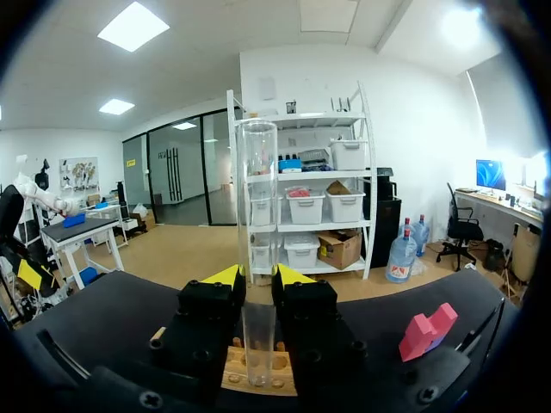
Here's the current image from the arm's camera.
### How far off is the surface at (287, 46) from whoever took this picture? Reply in plain English.
Around 1.56 m.

### Check which of the surface at (114, 182) and the surface at (406, 269) is farther from the camera. Reply in plain English.
The surface at (114, 182) sits farther back.

### what is distance between the surface at (114, 182) and the surface at (287, 46)
Reply in plain English.
roughly 4.75 m

### I'd like to know the distance between the surface at (253, 275) and the surface at (289, 132). Reply in plain English.
It's about 1.86 m.

